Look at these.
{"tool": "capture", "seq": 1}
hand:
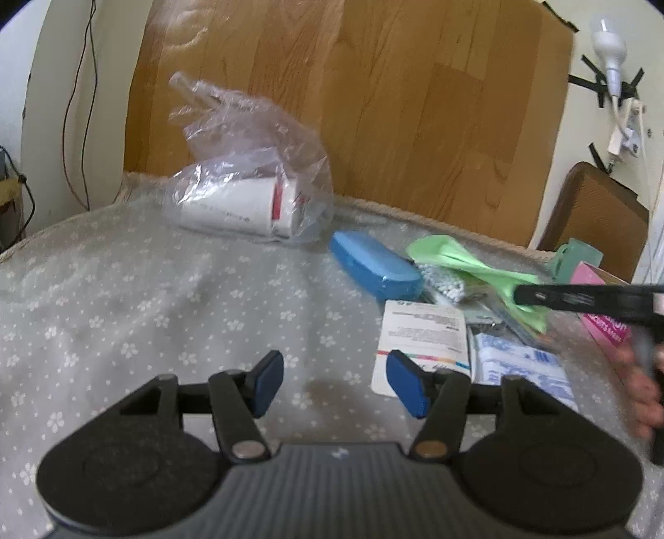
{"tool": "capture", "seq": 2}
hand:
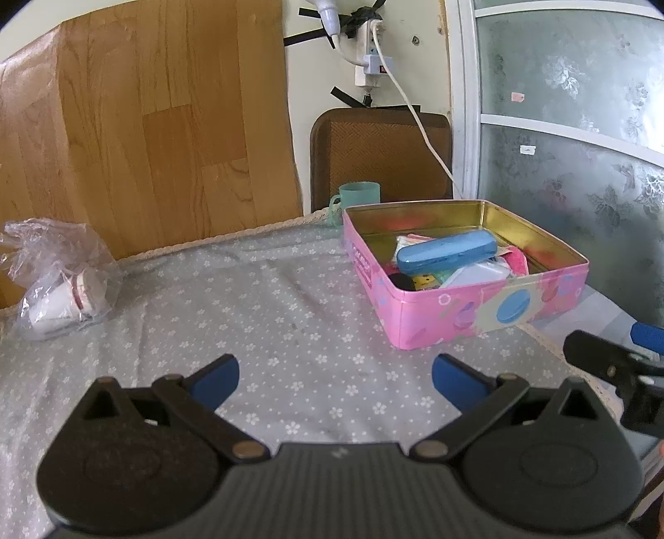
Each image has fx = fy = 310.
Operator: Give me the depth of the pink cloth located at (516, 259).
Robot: 46.3 centimetres
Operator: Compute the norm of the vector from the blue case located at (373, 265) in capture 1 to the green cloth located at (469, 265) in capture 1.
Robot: 9.5 centimetres
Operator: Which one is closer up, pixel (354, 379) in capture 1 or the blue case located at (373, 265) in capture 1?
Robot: pixel (354, 379) in capture 1
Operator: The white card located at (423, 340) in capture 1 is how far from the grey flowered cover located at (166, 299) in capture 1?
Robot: 20.3 centimetres
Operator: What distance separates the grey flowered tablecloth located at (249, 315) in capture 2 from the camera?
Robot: 38.8 centimetres
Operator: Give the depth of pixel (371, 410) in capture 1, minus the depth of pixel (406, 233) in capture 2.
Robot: -41.8 centimetres
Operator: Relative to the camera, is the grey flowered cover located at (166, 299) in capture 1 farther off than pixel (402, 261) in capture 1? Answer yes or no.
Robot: no
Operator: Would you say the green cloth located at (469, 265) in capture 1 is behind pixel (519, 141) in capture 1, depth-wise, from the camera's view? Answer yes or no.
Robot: no
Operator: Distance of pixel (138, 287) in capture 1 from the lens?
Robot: 22.3 centimetres
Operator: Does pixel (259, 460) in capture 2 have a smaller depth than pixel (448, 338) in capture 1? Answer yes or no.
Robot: yes
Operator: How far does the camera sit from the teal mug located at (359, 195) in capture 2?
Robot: 56.5 centimetres
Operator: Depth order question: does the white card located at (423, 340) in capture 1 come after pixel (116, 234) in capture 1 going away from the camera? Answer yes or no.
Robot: no
